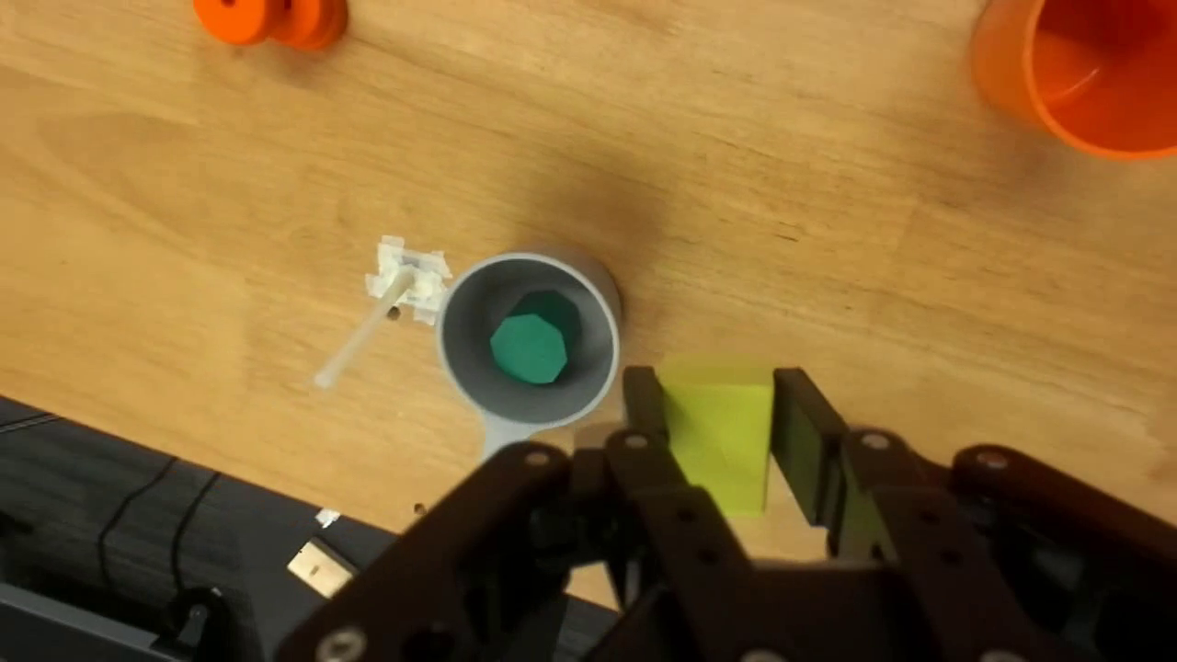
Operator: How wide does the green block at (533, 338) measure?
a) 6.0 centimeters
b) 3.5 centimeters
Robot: b
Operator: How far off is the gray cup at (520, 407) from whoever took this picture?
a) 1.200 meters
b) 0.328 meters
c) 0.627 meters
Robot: b
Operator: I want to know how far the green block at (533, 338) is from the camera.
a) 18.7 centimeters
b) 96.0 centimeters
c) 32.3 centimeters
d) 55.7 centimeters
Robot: c
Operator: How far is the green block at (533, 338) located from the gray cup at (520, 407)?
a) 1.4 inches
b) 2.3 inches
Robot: a
